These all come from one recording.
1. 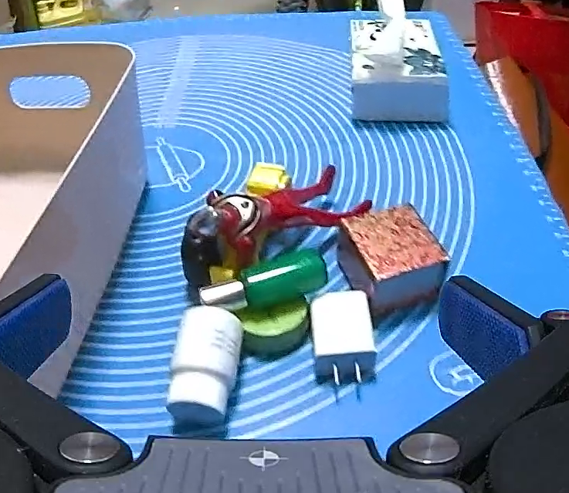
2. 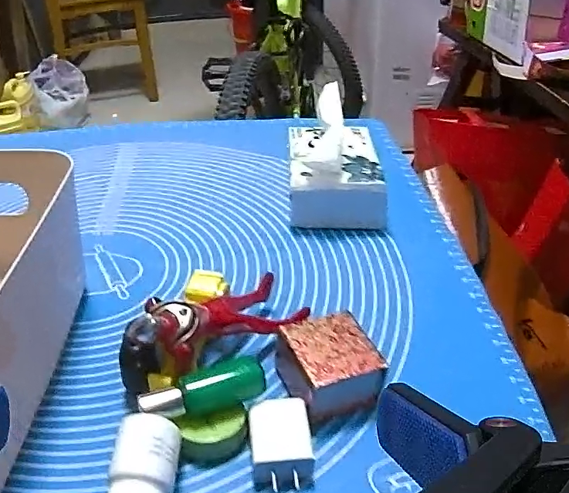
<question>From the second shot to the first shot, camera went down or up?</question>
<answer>Down</answer>
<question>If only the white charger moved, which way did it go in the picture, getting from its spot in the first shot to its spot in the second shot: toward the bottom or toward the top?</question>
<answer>Toward the bottom</answer>
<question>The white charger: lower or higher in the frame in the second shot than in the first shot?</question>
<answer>Lower</answer>
